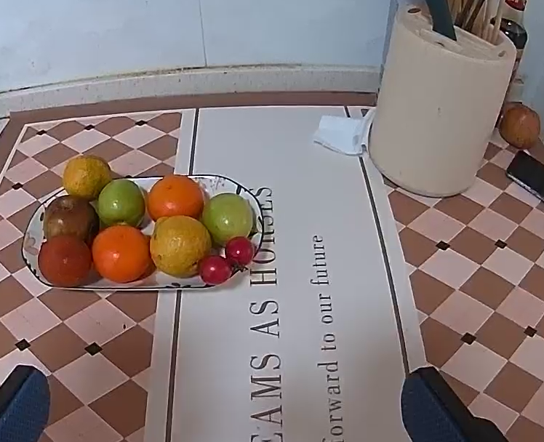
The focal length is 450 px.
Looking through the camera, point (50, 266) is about 39cm away.
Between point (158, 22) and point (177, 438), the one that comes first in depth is point (177, 438).
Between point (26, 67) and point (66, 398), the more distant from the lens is point (26, 67).
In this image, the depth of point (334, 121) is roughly 63cm.
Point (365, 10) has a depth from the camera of 60cm.
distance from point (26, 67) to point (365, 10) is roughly 53cm
